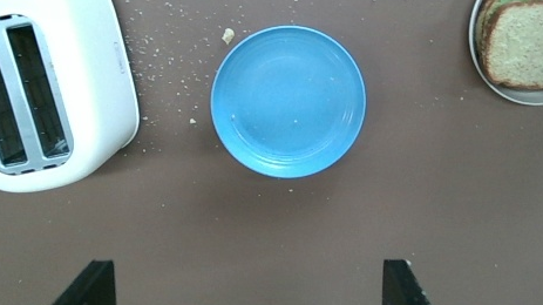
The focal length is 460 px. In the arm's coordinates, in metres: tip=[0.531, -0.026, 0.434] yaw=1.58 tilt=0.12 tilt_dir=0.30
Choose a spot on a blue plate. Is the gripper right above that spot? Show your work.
Blue plate: pixel (287, 97)
Where the gripper would land: (259, 78)
Gap right in the image ≈ 0.037 m
Gap up in the image ≈ -0.027 m
Image right, in the arm's axes = (cos(yaw), sin(yaw)) = (cos(1.58), sin(1.58)) = (-0.009, 1.000)
Image up, in the arm's axes = (-sin(yaw), cos(yaw)) = (-1.000, -0.009)
Move = gap right × image right + gap up × image up = 0.037 × (-0.009, 1.000) + (-0.027) × (-1.000, -0.009) = (0.027, 0.037) m
Target = tip + move = (0.531, -0.026) + (0.027, 0.037) = (0.558, 0.011) m
Length of the move = √(0.027² + 0.037²) = 0.046 m
Lined up (within 0.02 m)? 0.046 ≥ 0.02, so no
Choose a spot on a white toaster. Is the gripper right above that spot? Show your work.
White toaster: pixel (26, 34)
Where the gripper would land: (259, 78)
Gap right in the image ≈ -0.222 m
Gap up in the image ≈ 0.071 m
Image right, in the arm's axes = (cos(yaw), sin(yaw)) = (cos(1.58), sin(1.58)) = (-0.009, 1.000)
Image up, in the arm's axes = (-sin(yaw), cos(yaw)) = (-1.000, -0.009)
Move = gap right × image right + gap up × image up = -0.222 × (-0.009, 1.000) + 0.071 × (-1.000, -0.009) = (-0.069, -0.223) m
Target = tip + move = (0.531, -0.026) + (-0.069, -0.223) = (0.462, -0.249) m
Length of the move = √((-0.069)² + (-0.223)²) = 0.233 m
Lined up (within 0.02 m)? 0.233 ≥ 0.02, so no
